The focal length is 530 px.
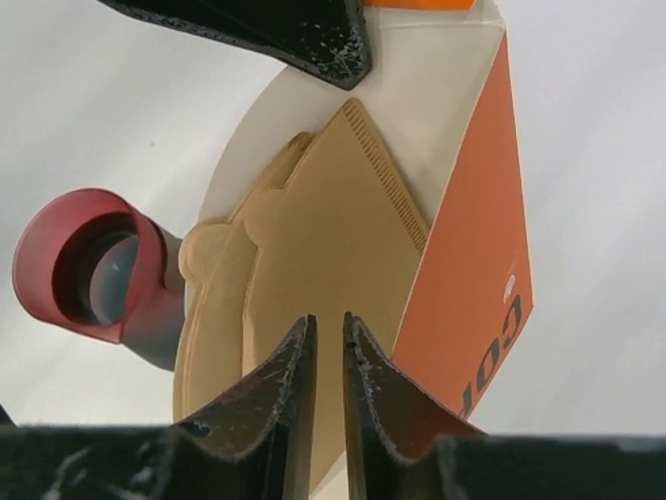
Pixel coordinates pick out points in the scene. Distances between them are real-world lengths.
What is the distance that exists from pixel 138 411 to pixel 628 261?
344 mm

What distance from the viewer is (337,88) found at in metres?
0.168

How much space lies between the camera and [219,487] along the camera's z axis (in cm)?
3.7

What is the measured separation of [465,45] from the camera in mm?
141

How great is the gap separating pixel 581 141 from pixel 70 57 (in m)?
0.446

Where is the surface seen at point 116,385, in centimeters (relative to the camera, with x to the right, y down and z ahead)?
(-15.4, 9.7, 37.9)

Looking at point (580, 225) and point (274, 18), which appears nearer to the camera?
point (274, 18)

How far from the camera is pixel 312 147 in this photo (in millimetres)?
170

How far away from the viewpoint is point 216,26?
0.140 metres

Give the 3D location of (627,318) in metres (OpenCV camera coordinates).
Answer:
(0.184, 0.043, 0.323)

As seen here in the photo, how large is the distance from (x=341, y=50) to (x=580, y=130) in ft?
0.914

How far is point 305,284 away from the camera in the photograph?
0.177 metres

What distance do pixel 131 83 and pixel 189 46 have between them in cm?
6.0

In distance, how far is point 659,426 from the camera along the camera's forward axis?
0.301m

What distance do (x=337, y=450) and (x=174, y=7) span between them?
0.464ft

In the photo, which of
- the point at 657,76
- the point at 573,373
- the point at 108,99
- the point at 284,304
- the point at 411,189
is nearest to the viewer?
the point at 284,304

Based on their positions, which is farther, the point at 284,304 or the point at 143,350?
the point at 143,350

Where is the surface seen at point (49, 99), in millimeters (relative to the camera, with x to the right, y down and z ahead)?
(-256, -136, 480)

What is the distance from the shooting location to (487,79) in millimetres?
138

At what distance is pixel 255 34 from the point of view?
0.474ft

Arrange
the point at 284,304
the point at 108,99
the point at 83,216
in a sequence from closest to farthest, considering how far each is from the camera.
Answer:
the point at 284,304 → the point at 83,216 → the point at 108,99

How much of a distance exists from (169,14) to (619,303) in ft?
1.013

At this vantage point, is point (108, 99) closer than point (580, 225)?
No
